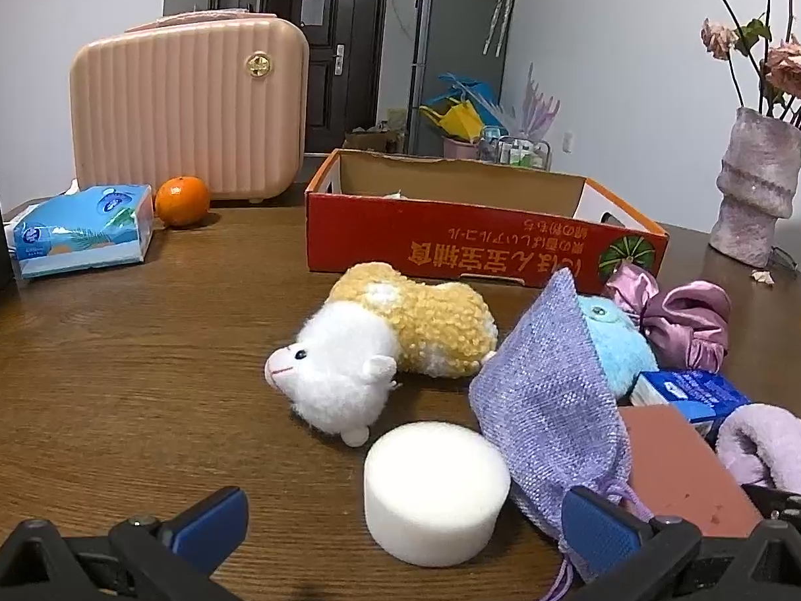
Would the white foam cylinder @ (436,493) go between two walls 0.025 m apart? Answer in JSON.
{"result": false}
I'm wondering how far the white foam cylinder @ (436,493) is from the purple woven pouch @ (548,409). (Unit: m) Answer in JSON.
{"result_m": 0.057}
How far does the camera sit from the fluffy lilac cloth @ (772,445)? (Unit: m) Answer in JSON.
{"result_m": 0.207}
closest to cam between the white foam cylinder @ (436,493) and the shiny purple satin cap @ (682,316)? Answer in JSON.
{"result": "white foam cylinder"}
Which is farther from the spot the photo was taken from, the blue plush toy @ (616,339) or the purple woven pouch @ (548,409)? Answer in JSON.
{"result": "blue plush toy"}
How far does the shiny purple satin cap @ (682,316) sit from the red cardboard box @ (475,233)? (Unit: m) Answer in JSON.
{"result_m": 0.181}
